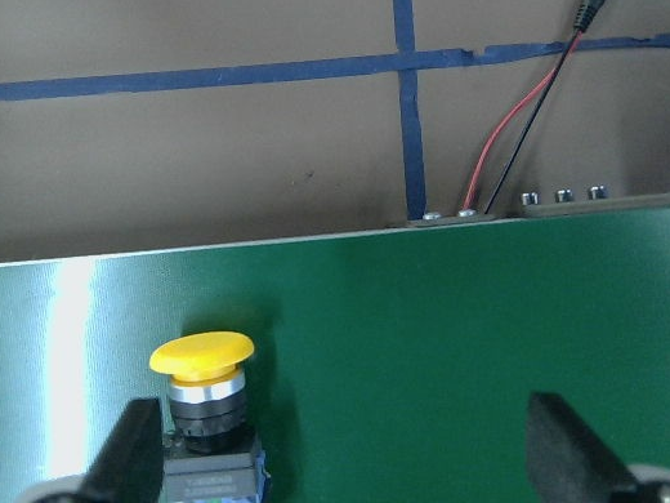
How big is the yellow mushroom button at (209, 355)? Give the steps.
Physical size ≈ 4.0 cm
Opposite edges: (149, 364), (253, 350)
Size in the image = √((253 - 149)² + (364 - 350)²) = 105 px
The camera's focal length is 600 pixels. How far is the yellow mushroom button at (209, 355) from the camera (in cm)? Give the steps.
Distance = focal length × physical size / size in the image = 600 × 4.0 / 105 = 22.9 cm
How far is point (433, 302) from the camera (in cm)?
24.5
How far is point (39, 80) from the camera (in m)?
0.33
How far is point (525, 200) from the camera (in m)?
0.31
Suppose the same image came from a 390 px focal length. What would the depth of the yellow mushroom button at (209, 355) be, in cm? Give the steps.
Distance = focal length × physical size / size in the image = 390 × 4.0 / 105 = 14.9 cm
